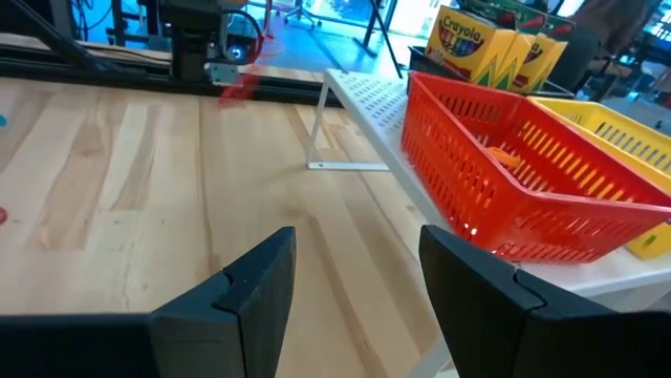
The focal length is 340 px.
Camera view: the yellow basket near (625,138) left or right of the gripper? right
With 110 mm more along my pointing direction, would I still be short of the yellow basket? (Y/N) Y
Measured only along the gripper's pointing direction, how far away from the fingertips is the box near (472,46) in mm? Still 227 mm.
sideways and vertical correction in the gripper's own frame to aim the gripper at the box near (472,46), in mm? The gripper should go 111 mm to the right and 67 mm up.
